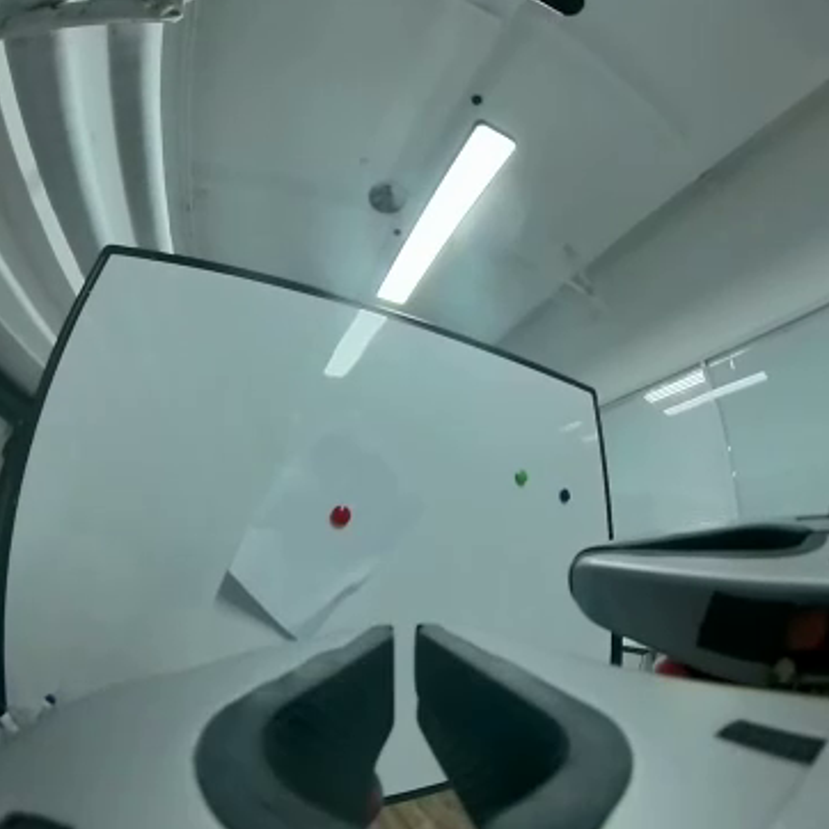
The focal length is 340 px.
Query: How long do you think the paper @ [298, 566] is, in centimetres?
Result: 28.8 cm
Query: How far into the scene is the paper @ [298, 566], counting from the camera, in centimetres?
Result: 47.1 cm
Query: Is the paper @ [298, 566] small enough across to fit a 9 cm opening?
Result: no
